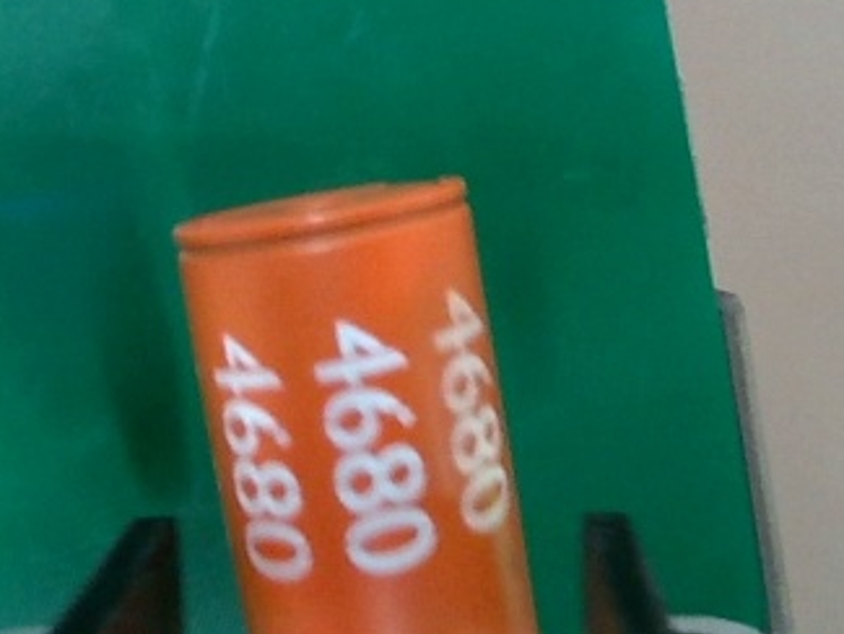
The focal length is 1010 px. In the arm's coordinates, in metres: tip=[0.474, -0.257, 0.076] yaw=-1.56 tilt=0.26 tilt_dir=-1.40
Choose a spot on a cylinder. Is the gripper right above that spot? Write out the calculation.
Cylinder: at (364, 466)
Where the gripper would land: (383, 560)
Offset right in the image: about -0.008 m
Offset up in the image: about 0.025 m
Image right, in the arm's axes = (cos(yaw), sin(yaw)) = (cos(-1.56), sin(-1.56)) = (0.011, -1.000)
Image up, in the arm's axes = (-sin(yaw), cos(yaw)) = (1.000, 0.011)
Move = offset right * image right + offset up * image up = -0.008 * (0.011, -1.000) + 0.025 * (1.000, 0.011) = (0.025, 0.008) m
New position = tip + move = (0.474, -0.257) + (0.025, 0.008) = (0.499, -0.249) m
Distance to move = sqrt(0.025^2 + 0.008^2) = 0.026 m
Lined up (within 0.02 m)? 0.026 >= 0.02, so no
